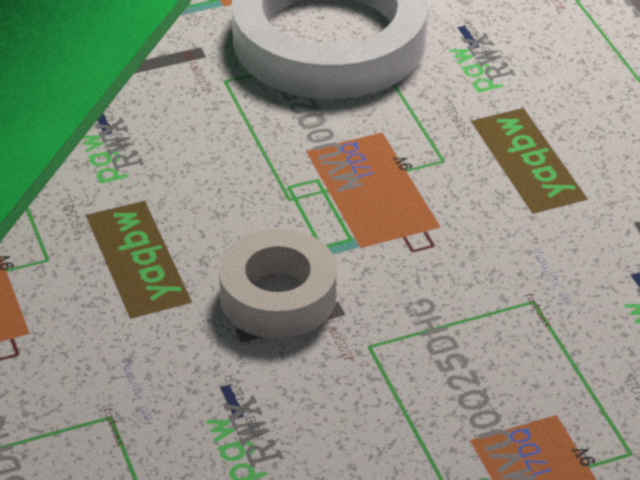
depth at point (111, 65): 42.8 inches
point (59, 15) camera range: 44.1 inches
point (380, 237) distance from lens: 39.6 inches
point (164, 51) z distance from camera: 43.9 inches
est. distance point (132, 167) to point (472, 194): 7.0 inches
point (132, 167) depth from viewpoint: 41.1 inches
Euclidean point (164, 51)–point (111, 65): 1.6 inches
